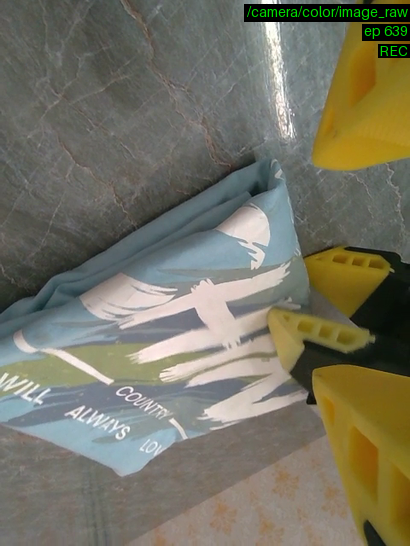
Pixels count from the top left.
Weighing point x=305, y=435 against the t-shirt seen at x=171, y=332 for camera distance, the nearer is the t-shirt seen at x=171, y=332.
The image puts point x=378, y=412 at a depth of 6.6 centimeters.
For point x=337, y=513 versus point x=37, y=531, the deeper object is point x=337, y=513.
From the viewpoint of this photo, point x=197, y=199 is 17.6 centimeters away.
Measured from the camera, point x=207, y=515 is 65.8 centimeters away.
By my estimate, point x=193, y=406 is 27.1 centimeters from the camera.
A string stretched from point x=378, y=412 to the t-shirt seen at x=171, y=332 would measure 14.2 centimeters.
